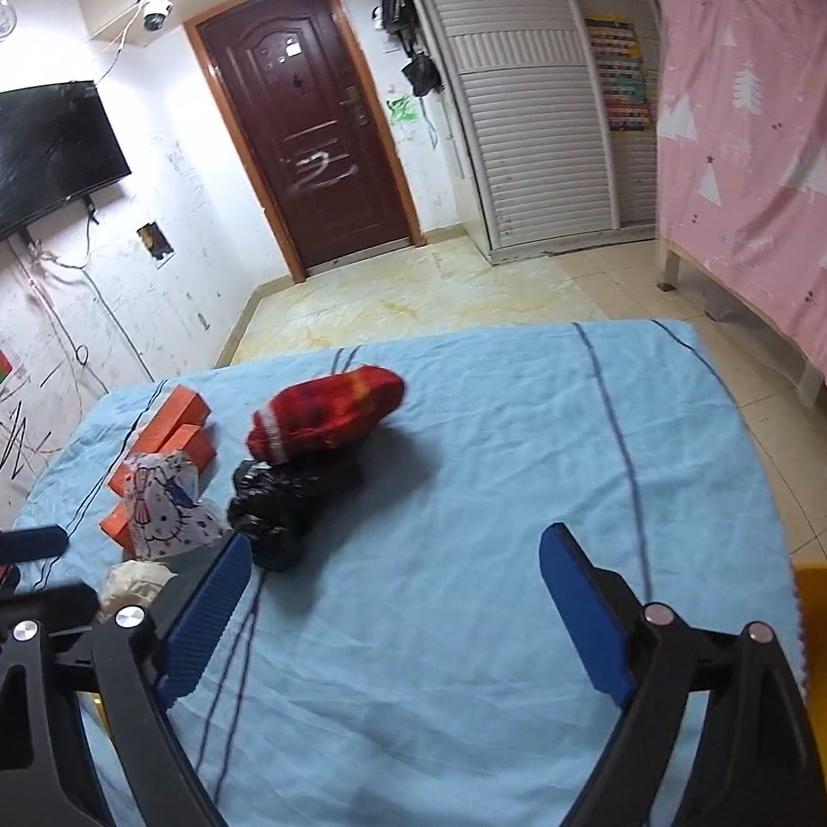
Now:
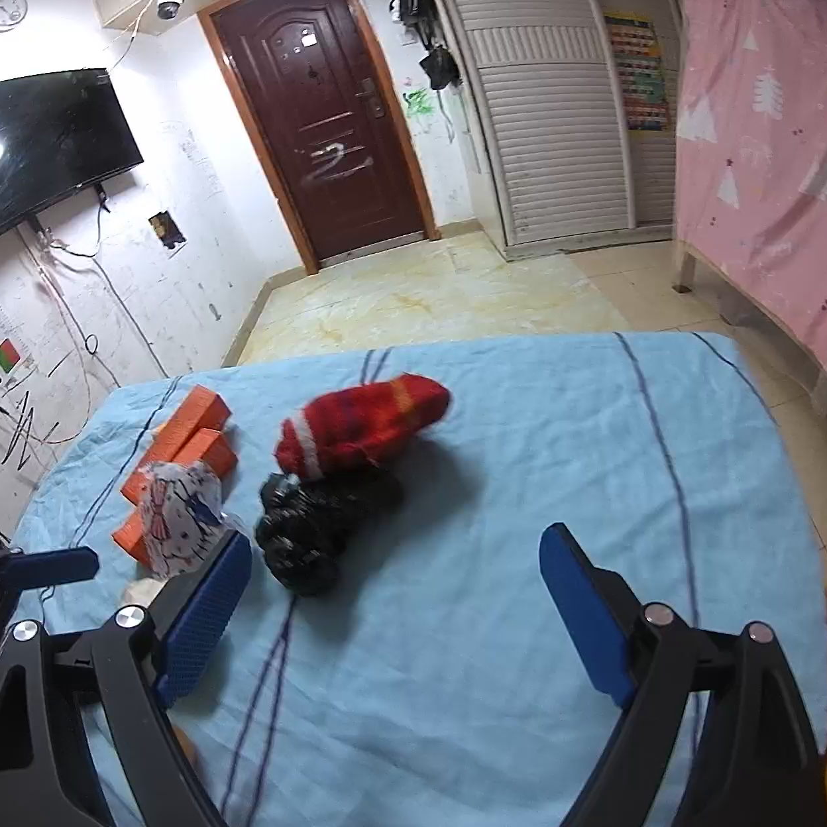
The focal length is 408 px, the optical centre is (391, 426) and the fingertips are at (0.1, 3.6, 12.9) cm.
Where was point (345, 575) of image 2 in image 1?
[309, 551]
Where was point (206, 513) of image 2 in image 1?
[182, 496]
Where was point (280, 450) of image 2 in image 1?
[250, 439]
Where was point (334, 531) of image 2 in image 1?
[298, 511]
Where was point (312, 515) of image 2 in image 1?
[276, 494]
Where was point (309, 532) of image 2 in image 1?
[274, 509]
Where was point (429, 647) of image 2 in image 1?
[385, 616]
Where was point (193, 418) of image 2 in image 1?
[175, 415]
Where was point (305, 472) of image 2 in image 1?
[271, 456]
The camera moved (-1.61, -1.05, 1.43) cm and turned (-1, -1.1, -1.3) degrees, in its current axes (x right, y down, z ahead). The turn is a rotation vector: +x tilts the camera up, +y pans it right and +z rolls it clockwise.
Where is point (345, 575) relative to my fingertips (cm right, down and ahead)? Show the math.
Match in image 1: (309, 551)
Lens distortion: small
Without the rotation = (309, 551) rotated by (1, 1.1, 1.3) degrees = (315, 541)
Shift in y = 541 - 575 = -34 px
Pixels from centre = 541 - 426 = 115 px
Depth = (focal length * move down - pixels from centre * move ahead) / shift = (408 * (-1.05) - 115 * 1.43) / (-34) = (-428.4 - 164.45) / (-34) = -592.85 / (-34) = 17.4 cm
Right of the camera ~ -2.1 cm
Down from the camera ~ 6.7 cm
From the fingertips = (right, down, depth) - fingertips = (-2.1, 6.7, 17.4) - (0.1, 3.6, 12.9) = (-2.2, 3.1, 4.5) cm
Between the fingers? no
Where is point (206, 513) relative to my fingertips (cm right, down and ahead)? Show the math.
Match in image 1: (182, 496)
Lens distortion: noticeable, but triangulation still works here
Without the rotation = (182, 496) rotated by (1, 1.1, 1.3) degrees = (191, 483)
Shift in y = 483 - 513 = -30 px
Pixels from centre = 483 - 426 = 57 px
Depth = (focal length * move down - pixels from centre * move ahead) / shift = (408 * (-1.05) - 57 * 1.43) / (-30) = (-428.4 - 81.51) / (-30) = -509.91 / (-30) = 17.0 cm
Right of the camera ~ -8.5 cm
Down from the camera ~ 4.0 cm
From the fingertips = (right, down, depth) - fingertips = (-8.5, 4.0, 17.0) - (0.1, 3.6, 12.9) = (-8.6, 0.4, 4.1) cm
Between the fingers? no
